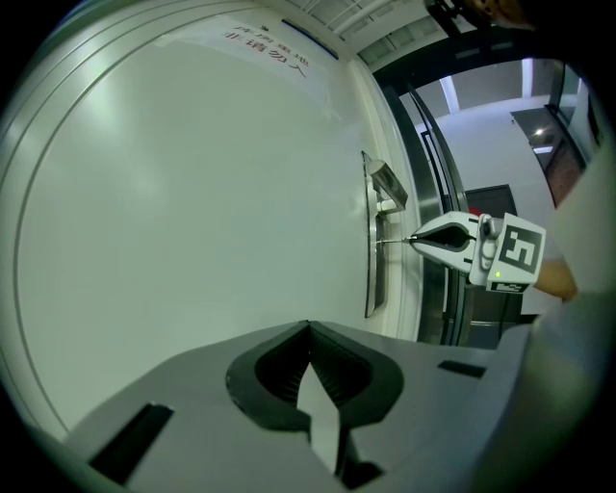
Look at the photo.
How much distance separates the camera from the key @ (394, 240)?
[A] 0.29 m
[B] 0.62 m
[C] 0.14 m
A
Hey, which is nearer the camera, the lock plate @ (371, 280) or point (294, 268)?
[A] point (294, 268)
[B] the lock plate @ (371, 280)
A
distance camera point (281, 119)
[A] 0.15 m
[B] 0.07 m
A
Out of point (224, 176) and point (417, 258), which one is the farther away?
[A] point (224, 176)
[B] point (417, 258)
B
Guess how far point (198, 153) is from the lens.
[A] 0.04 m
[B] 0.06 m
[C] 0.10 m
C
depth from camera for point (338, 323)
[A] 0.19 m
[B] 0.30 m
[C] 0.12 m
A
